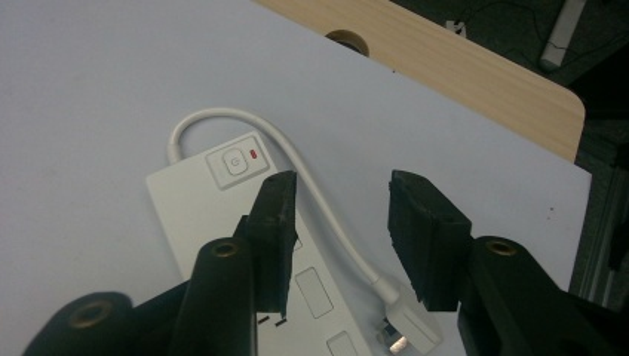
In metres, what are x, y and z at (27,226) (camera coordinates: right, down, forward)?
(-0.200, 0.033, 0.223)

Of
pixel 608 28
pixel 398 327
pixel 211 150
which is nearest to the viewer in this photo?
pixel 398 327

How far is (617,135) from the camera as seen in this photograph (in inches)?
42.64

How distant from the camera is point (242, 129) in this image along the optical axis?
0.849ft

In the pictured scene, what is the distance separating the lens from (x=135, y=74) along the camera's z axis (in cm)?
26.5

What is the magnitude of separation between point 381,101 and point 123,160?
0.698 feet

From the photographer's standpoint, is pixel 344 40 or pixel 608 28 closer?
pixel 344 40

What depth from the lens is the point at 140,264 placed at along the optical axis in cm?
22.3

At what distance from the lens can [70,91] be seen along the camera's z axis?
255 mm

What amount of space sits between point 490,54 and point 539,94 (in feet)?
0.210

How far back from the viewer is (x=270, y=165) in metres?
0.227

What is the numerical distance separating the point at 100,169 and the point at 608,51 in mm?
1585

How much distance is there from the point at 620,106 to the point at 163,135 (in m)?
1.219

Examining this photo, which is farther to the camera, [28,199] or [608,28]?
[608,28]

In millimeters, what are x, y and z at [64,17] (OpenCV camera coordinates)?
(-213, -139, 274)

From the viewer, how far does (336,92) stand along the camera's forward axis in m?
0.276

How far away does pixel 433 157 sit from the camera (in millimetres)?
267
